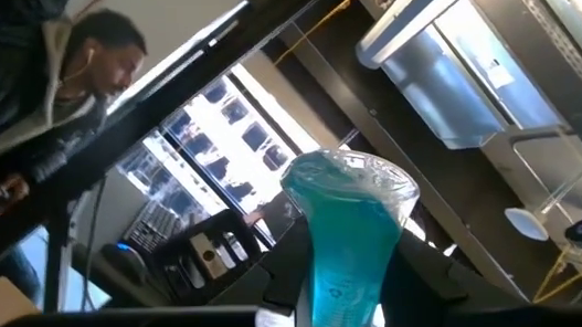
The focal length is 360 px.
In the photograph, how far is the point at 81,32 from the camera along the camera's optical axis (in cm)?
95.9

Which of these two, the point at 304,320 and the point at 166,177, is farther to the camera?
the point at 166,177

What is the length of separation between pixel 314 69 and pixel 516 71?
153.7 centimetres

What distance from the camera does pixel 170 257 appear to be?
947 millimetres

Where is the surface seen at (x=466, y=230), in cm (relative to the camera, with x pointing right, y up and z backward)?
(164.4, -62.5, -321.3)

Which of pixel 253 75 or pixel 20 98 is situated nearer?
pixel 20 98

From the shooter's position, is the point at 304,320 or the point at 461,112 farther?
the point at 461,112

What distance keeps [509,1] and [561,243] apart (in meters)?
2.530

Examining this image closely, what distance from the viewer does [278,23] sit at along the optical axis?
49.4 centimetres

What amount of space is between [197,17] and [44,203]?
2.760 meters

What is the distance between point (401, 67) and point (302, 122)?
0.950 m

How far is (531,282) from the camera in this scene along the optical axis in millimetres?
3256

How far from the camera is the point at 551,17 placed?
1.690m

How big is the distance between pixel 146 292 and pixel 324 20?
2.778 metres

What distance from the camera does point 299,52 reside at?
303.3 cm

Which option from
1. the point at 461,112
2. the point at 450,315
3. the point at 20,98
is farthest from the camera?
the point at 461,112

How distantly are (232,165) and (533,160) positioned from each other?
8.304ft

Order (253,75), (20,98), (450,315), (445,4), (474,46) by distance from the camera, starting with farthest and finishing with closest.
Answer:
(253,75)
(474,46)
(445,4)
(20,98)
(450,315)

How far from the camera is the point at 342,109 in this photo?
308.8 centimetres

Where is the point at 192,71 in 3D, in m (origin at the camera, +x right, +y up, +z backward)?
(-0.128, 0.121, -0.478)

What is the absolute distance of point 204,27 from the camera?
292.0 centimetres

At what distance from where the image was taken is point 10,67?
881mm

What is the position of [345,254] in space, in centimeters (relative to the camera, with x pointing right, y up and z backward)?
(1.4, -2.3, -9.0)
